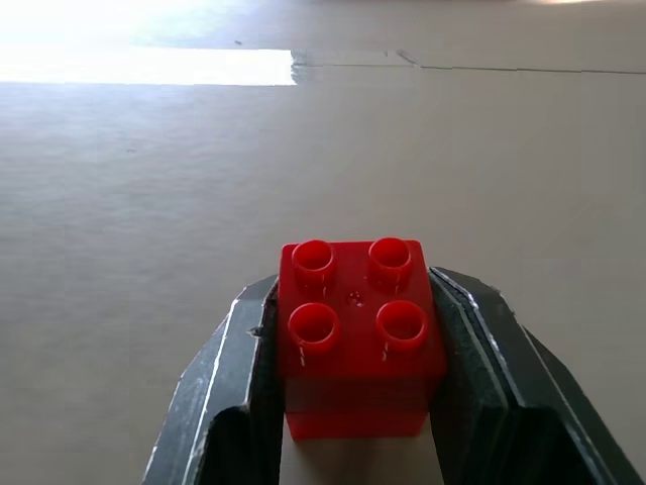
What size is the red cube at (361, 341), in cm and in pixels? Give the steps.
True size ≈ 4.3 cm
Edges: (358, 241), (364, 436)
Size in the image = √((364 − 358)² + (436 − 241)²) = 195 px
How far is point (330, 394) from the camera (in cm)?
7.5
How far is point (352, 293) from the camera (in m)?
0.080
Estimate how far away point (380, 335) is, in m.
0.070
